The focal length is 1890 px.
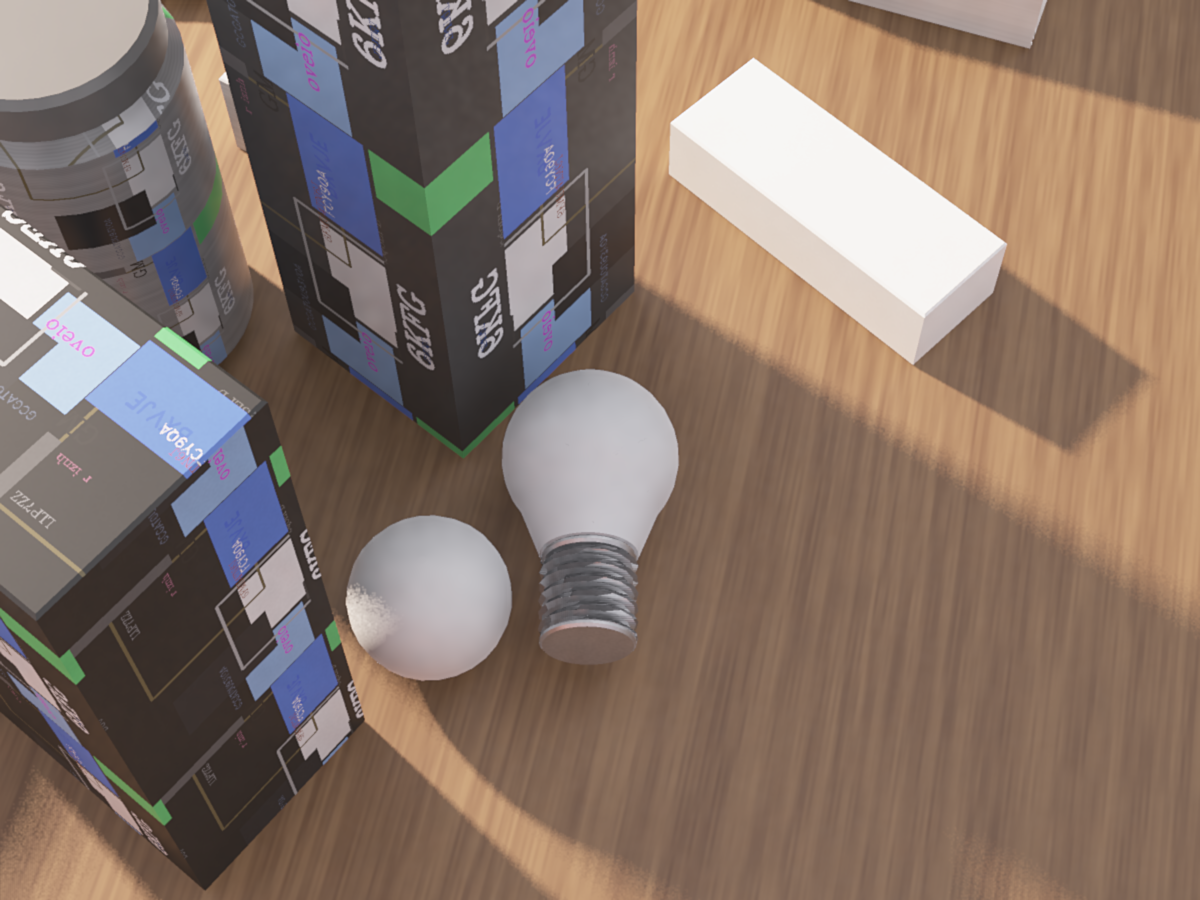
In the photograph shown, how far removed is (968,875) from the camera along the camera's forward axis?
475mm

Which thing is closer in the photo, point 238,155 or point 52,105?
point 52,105

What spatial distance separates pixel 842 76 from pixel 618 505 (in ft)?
0.64

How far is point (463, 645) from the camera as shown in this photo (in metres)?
0.48

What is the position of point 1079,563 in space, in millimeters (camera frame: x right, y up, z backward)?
(132, -31, -519)

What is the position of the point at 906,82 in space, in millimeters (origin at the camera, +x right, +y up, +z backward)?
(99, 118, -607)

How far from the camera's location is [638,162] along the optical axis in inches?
23.29

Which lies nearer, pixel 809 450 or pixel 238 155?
pixel 809 450

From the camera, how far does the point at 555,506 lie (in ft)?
1.60

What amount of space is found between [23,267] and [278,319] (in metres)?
0.19

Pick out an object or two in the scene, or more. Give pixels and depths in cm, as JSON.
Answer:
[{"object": "bulb", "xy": [589, 504], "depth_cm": 48.5}, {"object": "ball", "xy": [429, 597], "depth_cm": 47.0}]

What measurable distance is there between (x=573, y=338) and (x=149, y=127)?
143 mm

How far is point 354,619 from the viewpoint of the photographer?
18.97 inches

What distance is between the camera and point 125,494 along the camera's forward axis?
1.146 ft

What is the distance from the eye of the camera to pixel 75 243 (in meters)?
0.48

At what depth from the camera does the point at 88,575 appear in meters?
0.34

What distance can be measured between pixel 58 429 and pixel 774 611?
0.22m
